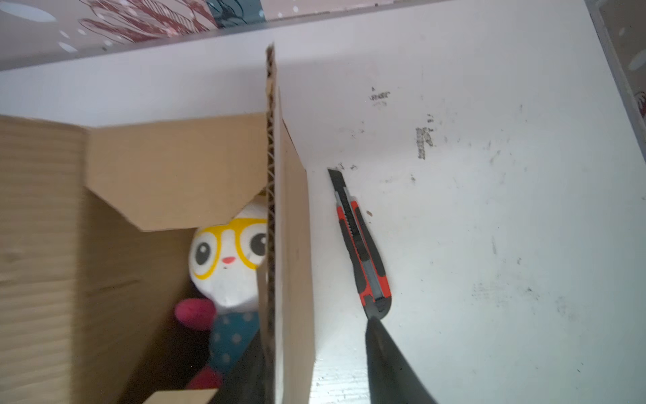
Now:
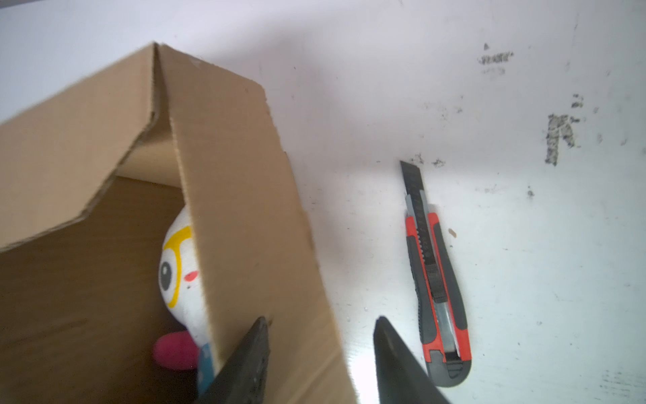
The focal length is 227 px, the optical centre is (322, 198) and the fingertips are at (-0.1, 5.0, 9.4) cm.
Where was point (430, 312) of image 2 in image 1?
[360, 270]
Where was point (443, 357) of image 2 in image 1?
[373, 298]
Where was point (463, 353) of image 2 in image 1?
[385, 292]
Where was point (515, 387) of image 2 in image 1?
[424, 311]
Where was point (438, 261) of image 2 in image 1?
[361, 233]
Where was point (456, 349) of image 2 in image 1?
[381, 292]
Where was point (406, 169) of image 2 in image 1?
[332, 174]
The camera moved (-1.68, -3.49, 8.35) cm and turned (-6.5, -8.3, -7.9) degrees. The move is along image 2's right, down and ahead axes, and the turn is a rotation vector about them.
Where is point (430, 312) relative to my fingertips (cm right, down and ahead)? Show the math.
Same point in image 1: (360, 270)
Lens distortion: small
Corrected for the turn = (360, 270) rotated by (6.5, 8.3, 7.9) degrees = (384, 251)
Disparity in y = 251 − 312 = -61 px
Pixels from centre = 251 − 198 = 53 px
Depth = (focal length × move down − pixels from centre × move ahead) ÷ disparity = (227 × (-3.49) − 53 × 8.35) ÷ (-61) = (-792.23 − 442.55) ÷ (-61) = -1234.78 ÷ (-61) = 20.2 cm
Right of the camera ≈ 9.7 cm
Down from the camera ≈ 9.6 cm
From the fingertips = (right, down, depth) − fingertips = (9.7, 9.6, 20.2) − (-0.1, 5.0, 9.4) = (9.8, 4.6, 10.8) cm
Between the fingers? no
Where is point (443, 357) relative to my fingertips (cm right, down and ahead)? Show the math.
Same point in image 1: (373, 298)
Lens distortion: small
Corrected for the turn = (373, 298) rotated by (6.5, 8.3, 7.9) degrees = (393, 280)
Disparity in y = 280 − 357 = -77 px
Pixels from centre = 280 − 198 = 82 px
Depth = (focal length × move down − pixels from centre × move ahead) ÷ disparity = (227 × (-3.49) − 82 × 8.35) ÷ (-77) = (-792.23 − 684.7) ÷ (-77) = -1476.93 ÷ (-77) = 19.2 cm
Right of the camera ≈ 10.3 cm
Down from the camera ≈ 12.6 cm
From the fingertips = (right, down, depth) − fingertips = (10.3, 12.6, 19.2) − (-0.1, 5.0, 9.4) = (10.4, 7.6, 9.8) cm
Between the fingers? no
